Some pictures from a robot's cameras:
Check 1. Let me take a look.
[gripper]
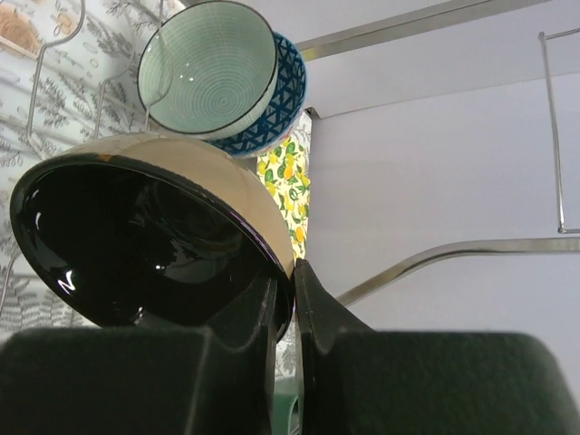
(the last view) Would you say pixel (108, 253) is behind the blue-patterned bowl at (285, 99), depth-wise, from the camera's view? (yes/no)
no
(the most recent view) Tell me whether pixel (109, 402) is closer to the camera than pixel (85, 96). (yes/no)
yes
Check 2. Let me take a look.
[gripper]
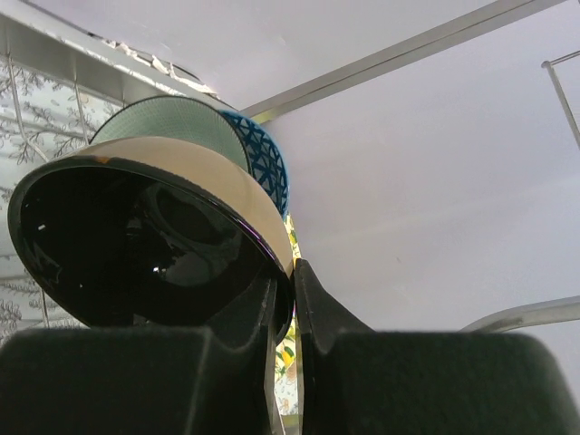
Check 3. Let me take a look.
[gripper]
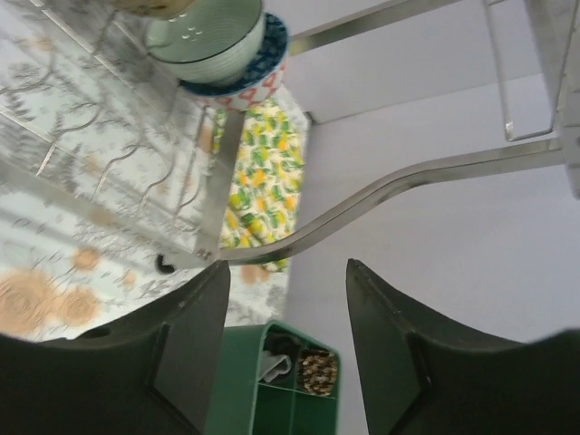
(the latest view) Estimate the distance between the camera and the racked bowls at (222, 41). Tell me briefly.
Estimated at 0.305 meters.
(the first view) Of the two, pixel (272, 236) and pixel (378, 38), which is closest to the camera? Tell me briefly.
That's pixel (272, 236).
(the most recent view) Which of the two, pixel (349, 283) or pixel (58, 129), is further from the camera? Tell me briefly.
Pixel (58, 129) is the farther one.
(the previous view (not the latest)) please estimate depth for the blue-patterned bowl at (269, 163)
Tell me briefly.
0.250 meters, roughly.
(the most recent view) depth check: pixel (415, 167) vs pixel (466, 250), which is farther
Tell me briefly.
The farther one is pixel (466, 250).
